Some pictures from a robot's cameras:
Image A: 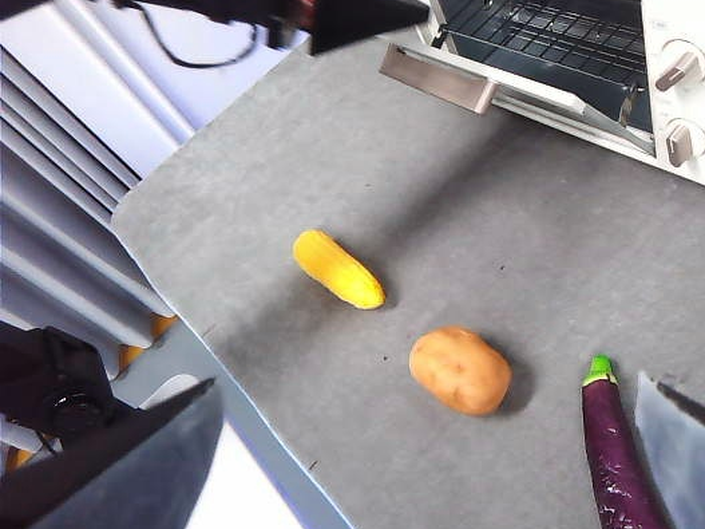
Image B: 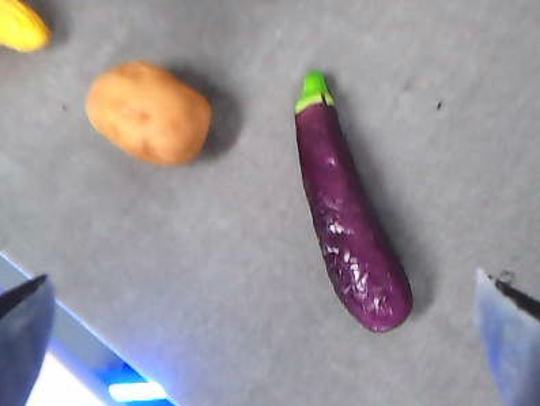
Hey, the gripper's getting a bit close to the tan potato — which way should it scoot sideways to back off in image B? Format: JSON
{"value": "right"}
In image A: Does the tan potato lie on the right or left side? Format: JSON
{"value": "right"}
